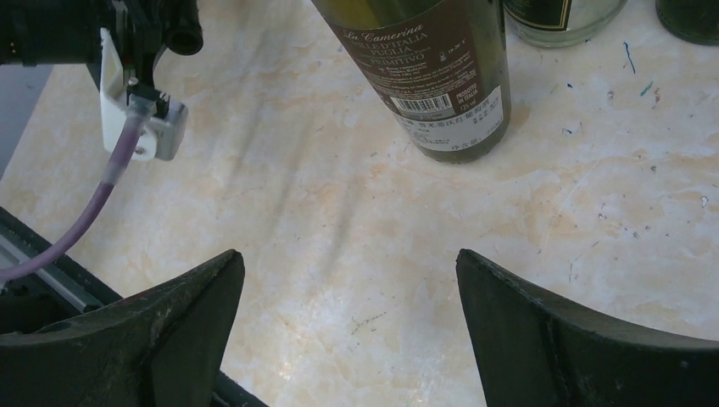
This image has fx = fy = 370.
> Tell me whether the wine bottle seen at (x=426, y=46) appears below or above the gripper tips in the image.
above
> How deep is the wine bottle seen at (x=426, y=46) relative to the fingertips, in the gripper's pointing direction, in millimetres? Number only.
57
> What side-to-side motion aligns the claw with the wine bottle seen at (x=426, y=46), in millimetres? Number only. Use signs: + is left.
-30
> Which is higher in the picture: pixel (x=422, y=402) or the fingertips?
the fingertips
